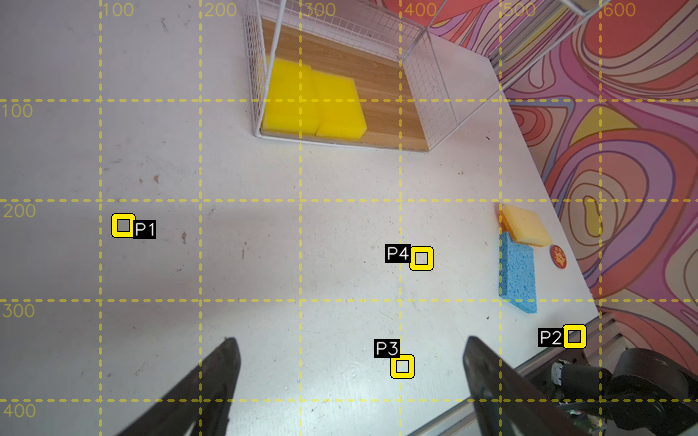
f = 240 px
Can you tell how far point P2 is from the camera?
0.479 meters.
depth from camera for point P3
0.301 meters.
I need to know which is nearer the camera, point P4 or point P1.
Point P1.
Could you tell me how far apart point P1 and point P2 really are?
0.728 meters.
